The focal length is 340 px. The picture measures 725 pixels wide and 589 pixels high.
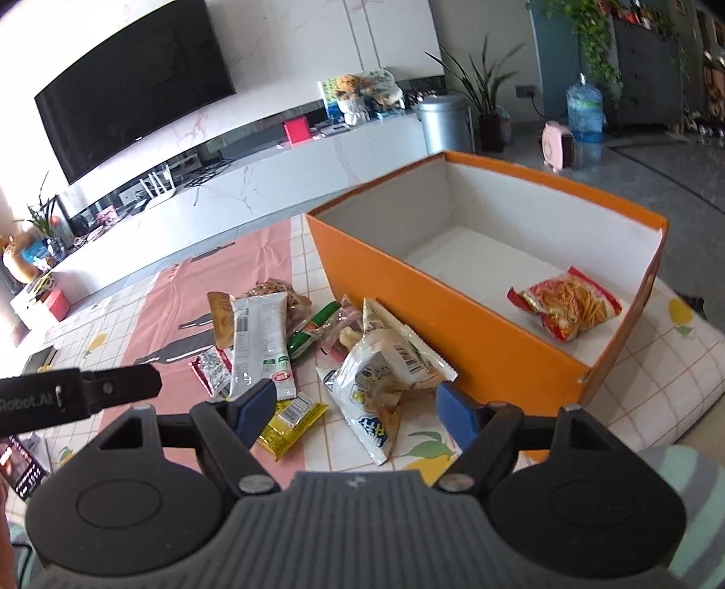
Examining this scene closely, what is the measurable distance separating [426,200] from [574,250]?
19.9 centimetres

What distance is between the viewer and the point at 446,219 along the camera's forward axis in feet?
1.509

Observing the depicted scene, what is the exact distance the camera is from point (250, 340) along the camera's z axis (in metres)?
0.327

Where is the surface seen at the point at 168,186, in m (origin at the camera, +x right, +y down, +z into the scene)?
(-1.116, -0.696, 1.687)

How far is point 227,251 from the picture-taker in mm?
582

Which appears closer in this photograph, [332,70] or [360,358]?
[360,358]

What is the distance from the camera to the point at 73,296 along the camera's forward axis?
169.6 cm

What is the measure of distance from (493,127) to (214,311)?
196.8 centimetres

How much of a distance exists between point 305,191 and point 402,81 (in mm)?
885

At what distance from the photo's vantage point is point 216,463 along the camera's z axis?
63 mm

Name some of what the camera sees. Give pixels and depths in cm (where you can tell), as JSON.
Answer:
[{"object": "white puffy bag", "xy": [376, 381], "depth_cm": 24.2}, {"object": "phone", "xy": [23, 462]}]

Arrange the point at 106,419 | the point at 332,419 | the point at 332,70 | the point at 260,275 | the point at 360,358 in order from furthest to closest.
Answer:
the point at 332,70 > the point at 260,275 > the point at 106,419 > the point at 332,419 > the point at 360,358

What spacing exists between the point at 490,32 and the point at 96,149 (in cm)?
248.1

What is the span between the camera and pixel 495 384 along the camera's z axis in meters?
0.217

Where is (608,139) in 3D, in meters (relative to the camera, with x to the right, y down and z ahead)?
(1.777, -1.174, 1.708)

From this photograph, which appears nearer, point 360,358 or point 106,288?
point 360,358

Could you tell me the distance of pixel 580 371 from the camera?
142 millimetres

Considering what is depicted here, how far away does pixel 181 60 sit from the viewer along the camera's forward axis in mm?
1230
